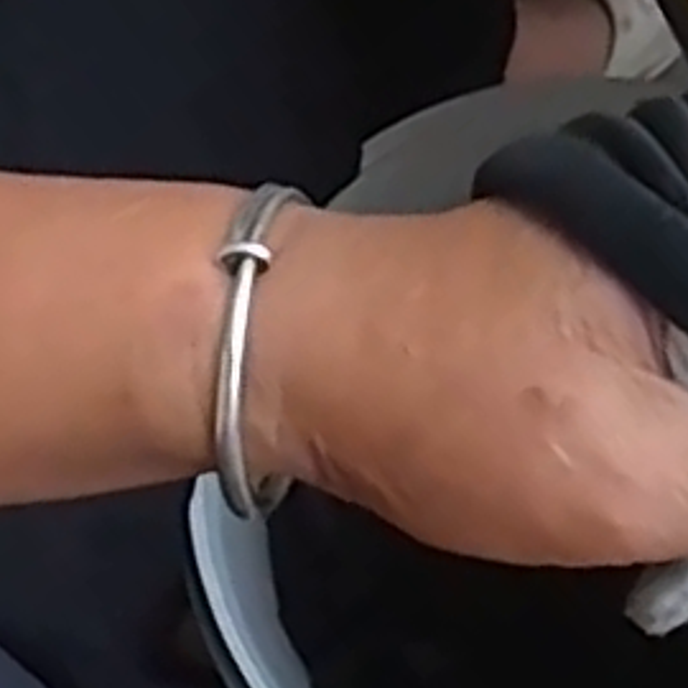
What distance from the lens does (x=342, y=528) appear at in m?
0.617

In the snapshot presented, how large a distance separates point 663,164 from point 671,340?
26 millimetres

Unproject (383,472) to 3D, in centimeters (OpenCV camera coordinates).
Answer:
(0.6, 2.0, 22.4)

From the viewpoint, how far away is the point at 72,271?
0.247 metres

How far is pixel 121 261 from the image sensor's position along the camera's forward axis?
0.803ft

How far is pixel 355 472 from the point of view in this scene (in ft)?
0.748

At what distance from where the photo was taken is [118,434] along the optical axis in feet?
0.822

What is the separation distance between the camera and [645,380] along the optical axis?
0.210 metres

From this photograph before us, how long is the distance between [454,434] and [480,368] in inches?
0.43

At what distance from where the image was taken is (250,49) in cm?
50.4

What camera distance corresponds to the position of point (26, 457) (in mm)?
264

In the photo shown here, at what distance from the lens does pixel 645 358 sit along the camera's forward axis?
0.211m

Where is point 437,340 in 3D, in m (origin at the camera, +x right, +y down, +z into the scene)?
(0.014, -0.001, 0.216)

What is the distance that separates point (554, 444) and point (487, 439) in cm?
1.0

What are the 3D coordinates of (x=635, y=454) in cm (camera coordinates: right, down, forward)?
(4.3, 1.6, 20.8)
